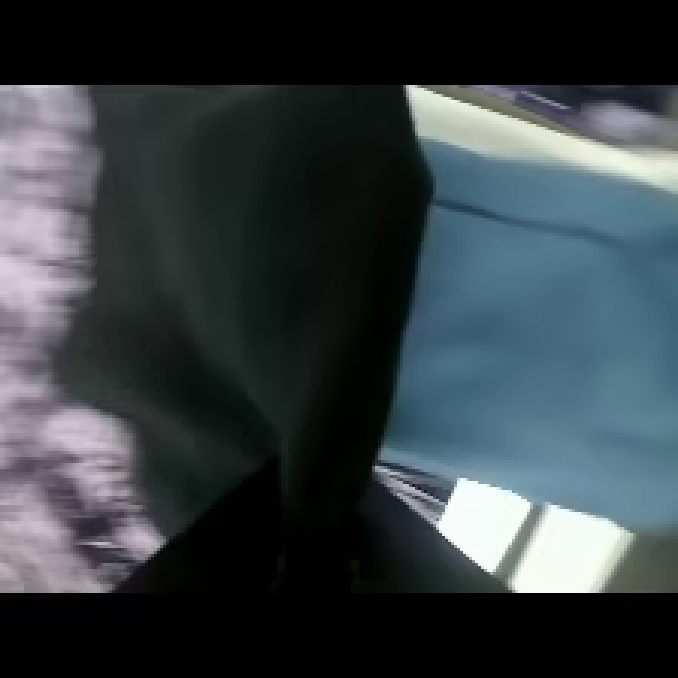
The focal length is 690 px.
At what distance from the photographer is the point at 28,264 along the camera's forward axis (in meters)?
0.54

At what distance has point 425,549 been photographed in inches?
4.42

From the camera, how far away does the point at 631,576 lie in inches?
17.29

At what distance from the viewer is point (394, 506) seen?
13.0 centimetres

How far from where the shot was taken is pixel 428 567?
0.11m

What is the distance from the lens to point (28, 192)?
20.40 inches

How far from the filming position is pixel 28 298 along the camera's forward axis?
21.58 inches

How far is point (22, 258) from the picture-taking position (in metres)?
0.54
